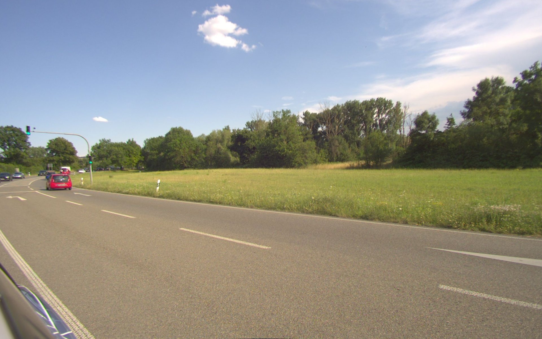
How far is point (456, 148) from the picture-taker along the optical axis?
36.6 metres

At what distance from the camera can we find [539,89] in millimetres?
30541

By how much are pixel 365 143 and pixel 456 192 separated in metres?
35.2

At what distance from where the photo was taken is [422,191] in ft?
41.4

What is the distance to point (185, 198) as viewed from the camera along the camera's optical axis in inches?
592

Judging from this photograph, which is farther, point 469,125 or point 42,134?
point 469,125

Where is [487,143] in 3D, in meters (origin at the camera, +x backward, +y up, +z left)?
(-33.90, 2.88, -26.61)

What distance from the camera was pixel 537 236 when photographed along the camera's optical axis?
19.2 feet

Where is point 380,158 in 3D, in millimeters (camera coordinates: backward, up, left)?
(-43180, 1478, -17475)

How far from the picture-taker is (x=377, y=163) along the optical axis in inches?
1718

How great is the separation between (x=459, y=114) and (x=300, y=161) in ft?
91.8

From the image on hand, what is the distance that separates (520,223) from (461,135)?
3559 centimetres

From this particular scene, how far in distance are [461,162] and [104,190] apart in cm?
4027

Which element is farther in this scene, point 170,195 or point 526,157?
point 526,157

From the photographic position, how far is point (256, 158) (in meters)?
70.1

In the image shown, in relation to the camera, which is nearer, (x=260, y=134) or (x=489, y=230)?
(x=489, y=230)

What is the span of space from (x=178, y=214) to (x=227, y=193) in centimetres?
514

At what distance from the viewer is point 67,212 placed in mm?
11132

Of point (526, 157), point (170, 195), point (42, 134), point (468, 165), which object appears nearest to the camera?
point (170, 195)

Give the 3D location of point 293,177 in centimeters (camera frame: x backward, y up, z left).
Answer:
(-2391, -78, -228)

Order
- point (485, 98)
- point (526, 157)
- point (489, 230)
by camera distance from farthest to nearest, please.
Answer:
point (485, 98) > point (526, 157) > point (489, 230)

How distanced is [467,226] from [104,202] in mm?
15889

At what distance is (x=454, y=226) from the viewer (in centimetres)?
683
